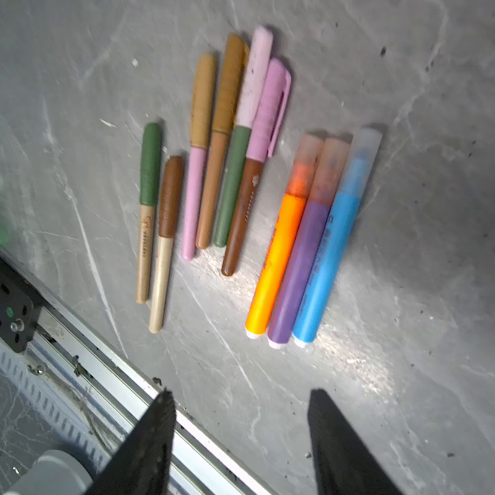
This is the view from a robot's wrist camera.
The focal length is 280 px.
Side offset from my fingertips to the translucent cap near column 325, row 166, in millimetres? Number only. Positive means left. -53
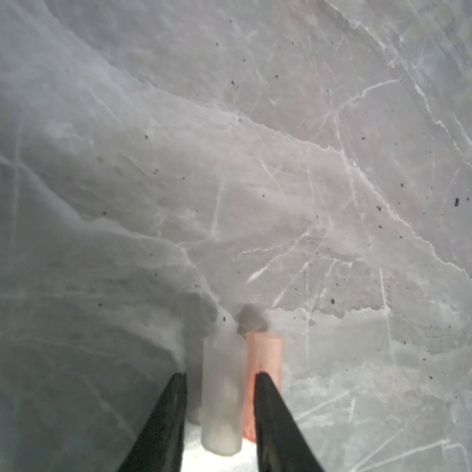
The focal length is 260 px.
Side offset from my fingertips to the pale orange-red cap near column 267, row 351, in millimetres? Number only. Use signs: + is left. -19
